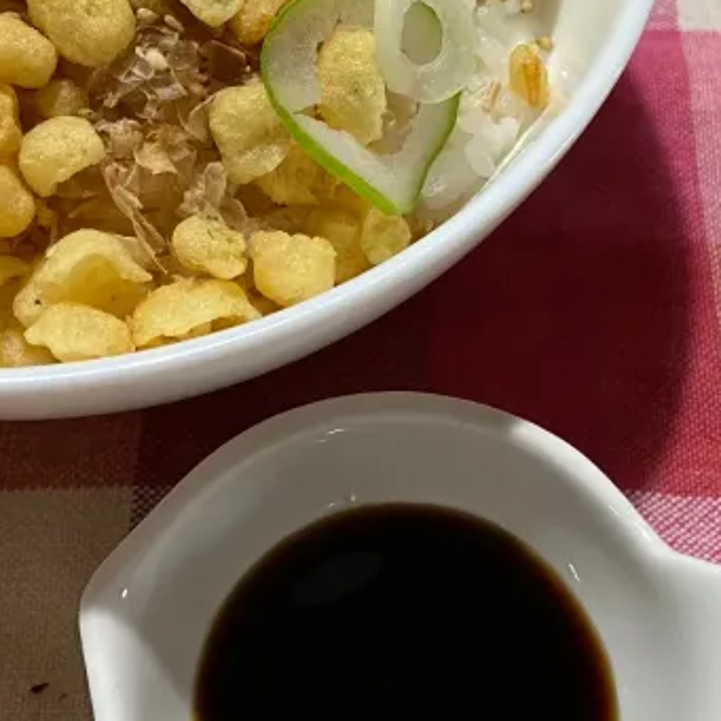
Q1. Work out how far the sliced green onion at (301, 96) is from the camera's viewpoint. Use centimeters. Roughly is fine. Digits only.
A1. 23

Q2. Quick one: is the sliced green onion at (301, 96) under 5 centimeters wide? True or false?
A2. true

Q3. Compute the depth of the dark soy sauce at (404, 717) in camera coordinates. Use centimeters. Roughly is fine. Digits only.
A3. 22

